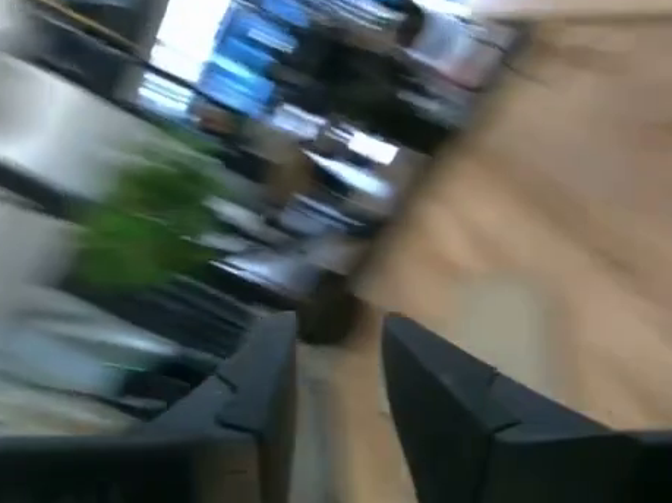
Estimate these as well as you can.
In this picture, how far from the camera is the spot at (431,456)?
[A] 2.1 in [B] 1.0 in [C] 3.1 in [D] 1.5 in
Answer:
C
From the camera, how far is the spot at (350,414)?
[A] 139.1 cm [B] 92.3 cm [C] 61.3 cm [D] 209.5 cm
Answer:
C
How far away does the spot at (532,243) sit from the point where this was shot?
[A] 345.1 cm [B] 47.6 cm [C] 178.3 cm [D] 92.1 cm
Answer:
B
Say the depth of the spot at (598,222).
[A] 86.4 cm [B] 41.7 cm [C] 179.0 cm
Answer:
B
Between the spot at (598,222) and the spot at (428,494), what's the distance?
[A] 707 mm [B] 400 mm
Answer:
B
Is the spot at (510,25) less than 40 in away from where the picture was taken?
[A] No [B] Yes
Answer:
B
